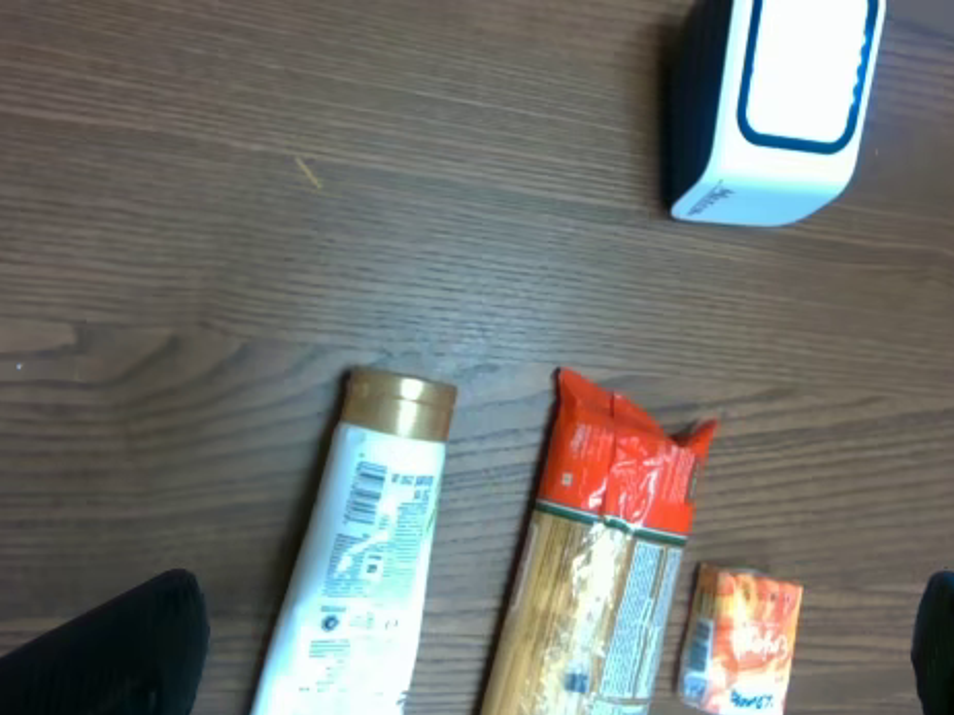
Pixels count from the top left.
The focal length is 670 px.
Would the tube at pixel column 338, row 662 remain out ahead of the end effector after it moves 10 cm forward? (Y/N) Y
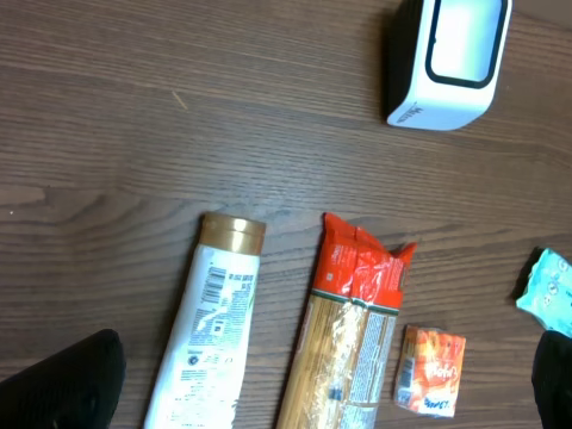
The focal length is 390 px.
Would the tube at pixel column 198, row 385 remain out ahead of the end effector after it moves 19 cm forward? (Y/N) N
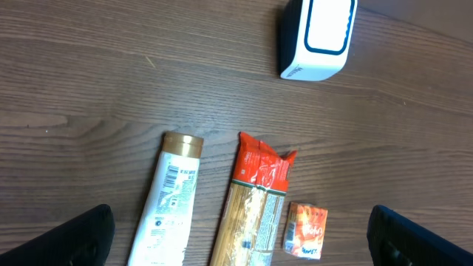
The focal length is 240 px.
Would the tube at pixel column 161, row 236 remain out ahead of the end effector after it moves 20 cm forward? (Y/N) N
